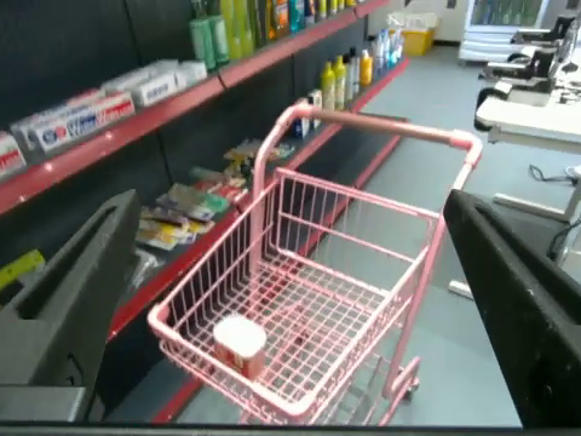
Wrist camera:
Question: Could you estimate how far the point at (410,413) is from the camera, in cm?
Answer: About 122.6 cm.

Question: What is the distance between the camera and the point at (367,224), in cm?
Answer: About 191.3 cm.

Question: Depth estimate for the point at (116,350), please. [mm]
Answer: About 1145 mm.

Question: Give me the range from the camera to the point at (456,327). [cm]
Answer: About 143.2 cm.

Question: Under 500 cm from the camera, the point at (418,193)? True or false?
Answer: True.

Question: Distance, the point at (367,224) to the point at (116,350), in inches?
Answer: About 48.1 in.

